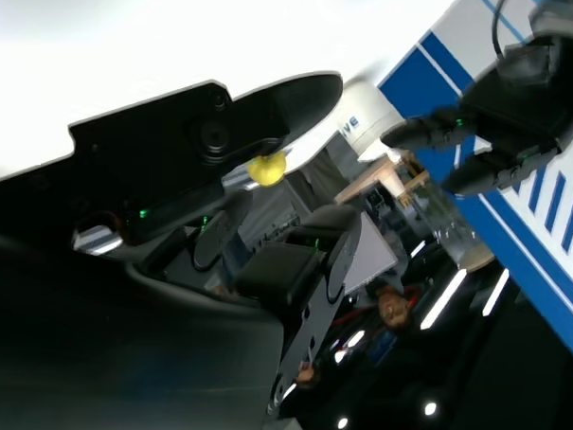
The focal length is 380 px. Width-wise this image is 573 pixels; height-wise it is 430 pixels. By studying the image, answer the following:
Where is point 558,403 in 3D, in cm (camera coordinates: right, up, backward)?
(194.7, -134.8, -265.7)

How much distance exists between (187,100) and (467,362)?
413.3 cm

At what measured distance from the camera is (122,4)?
218 mm

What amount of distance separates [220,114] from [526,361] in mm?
3831

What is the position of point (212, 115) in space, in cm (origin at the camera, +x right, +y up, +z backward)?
(-1.7, 2.3, -8.4)

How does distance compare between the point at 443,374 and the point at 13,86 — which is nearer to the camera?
the point at 13,86

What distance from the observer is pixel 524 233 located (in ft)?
3.355

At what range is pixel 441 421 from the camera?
10.558ft

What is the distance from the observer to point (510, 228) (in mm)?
1048

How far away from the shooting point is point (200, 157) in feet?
0.269

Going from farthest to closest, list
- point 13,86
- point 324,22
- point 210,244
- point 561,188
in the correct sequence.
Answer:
point 561,188 → point 324,22 → point 13,86 → point 210,244

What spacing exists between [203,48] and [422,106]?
94.6cm

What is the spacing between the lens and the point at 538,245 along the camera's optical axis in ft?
3.308

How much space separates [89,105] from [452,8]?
1000 mm

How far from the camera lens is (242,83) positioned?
15.52 inches

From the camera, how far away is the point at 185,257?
0.122m

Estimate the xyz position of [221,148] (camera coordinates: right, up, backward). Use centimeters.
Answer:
(-1.5, 1.5, -8.4)

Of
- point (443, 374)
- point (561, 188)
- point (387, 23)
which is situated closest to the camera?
point (387, 23)

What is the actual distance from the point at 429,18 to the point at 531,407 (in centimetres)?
322.5

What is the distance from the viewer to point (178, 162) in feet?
0.260

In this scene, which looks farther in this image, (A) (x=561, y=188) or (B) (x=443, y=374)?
(B) (x=443, y=374)

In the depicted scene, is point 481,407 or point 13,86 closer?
point 13,86

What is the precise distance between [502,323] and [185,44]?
161.83 inches
